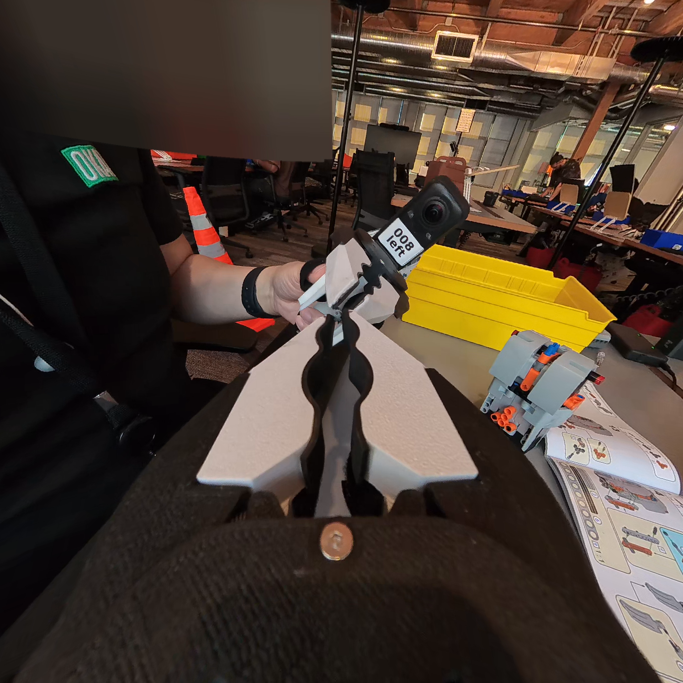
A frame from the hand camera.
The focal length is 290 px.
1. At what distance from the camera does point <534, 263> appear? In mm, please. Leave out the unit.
4094
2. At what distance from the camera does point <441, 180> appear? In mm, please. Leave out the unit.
236
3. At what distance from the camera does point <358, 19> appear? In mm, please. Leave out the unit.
2089
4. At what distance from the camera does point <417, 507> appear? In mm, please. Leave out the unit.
58
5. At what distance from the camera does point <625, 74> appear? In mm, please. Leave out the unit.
4538
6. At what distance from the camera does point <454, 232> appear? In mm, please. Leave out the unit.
1627
